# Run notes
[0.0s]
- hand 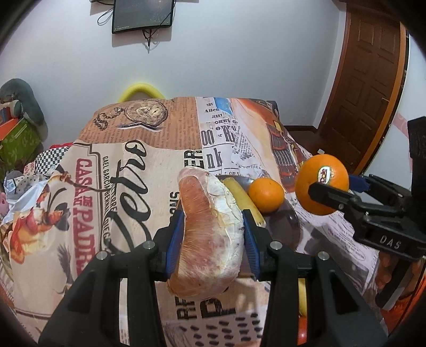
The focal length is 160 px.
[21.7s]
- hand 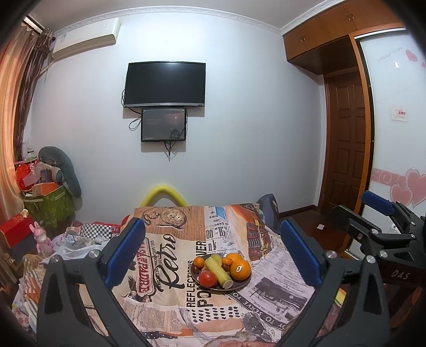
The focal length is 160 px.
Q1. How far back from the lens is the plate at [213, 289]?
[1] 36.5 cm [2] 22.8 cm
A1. 1

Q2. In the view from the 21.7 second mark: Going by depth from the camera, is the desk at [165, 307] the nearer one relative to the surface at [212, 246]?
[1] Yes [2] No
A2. 1

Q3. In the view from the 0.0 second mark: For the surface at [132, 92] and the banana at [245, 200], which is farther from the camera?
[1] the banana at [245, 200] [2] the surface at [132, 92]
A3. 2

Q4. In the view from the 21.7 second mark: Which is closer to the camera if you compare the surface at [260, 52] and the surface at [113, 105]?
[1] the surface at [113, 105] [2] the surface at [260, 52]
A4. 1

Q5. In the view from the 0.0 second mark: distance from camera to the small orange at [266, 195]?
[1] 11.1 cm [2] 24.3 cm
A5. 2

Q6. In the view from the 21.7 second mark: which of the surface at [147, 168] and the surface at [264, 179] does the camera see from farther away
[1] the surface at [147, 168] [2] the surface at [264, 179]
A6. 2

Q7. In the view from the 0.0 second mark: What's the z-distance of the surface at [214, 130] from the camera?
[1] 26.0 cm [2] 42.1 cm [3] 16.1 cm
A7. 2

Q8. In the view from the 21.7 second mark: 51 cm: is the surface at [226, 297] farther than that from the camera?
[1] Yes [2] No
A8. 2

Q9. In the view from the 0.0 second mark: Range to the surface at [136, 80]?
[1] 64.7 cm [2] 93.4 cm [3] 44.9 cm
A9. 2

